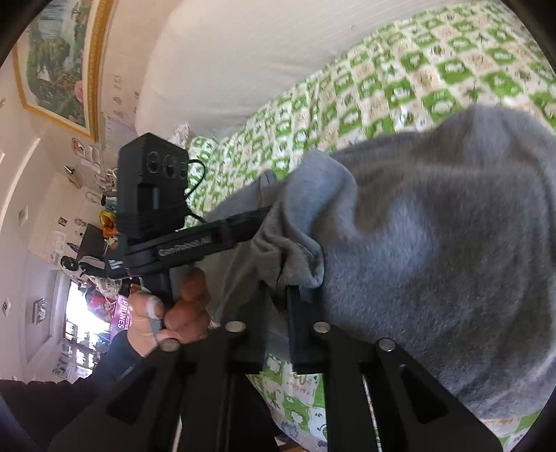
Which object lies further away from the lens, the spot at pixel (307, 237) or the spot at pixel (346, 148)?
the spot at pixel (346, 148)
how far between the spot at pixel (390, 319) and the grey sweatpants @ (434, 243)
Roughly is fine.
about 2 inches
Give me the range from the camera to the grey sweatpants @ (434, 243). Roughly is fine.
about 4 inches
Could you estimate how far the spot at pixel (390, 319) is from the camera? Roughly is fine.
about 4 inches
